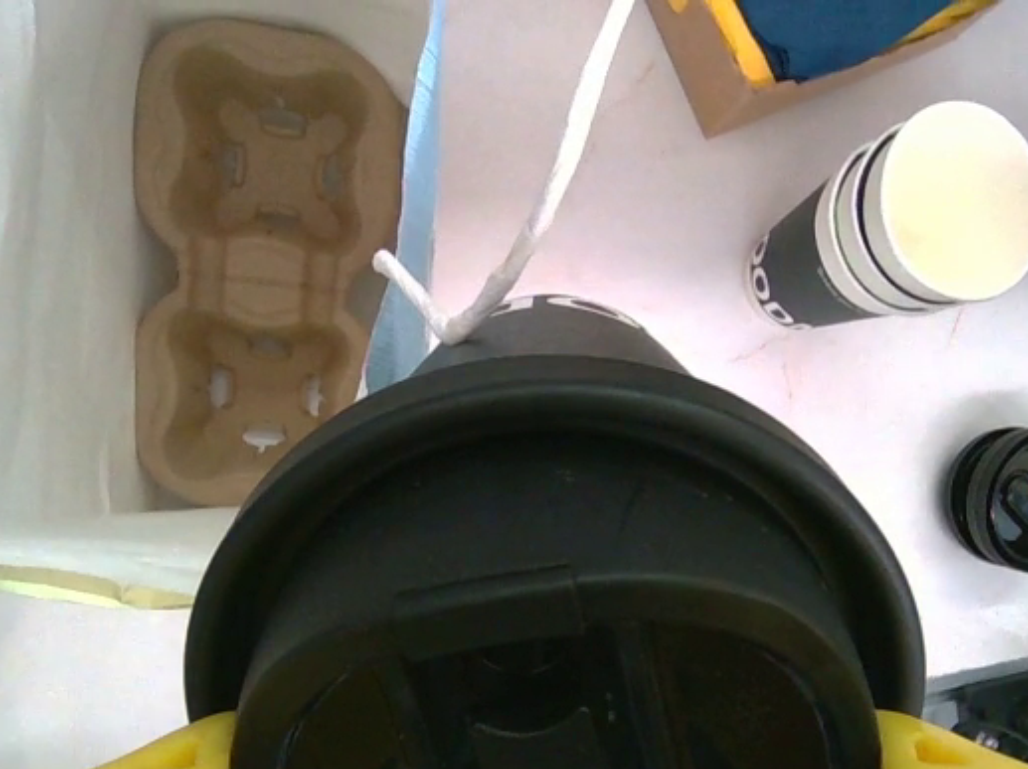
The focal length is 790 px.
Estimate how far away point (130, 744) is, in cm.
39.1
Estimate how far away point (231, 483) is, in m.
0.376
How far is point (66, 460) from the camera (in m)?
0.285
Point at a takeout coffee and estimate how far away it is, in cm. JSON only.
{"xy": [555, 696], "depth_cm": 7.6}
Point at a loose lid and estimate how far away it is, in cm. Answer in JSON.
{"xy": [1027, 497], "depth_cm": 49.6}
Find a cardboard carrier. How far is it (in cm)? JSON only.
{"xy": [269, 301], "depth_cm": 35.3}
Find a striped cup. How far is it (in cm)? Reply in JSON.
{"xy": [905, 219], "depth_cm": 33.9}
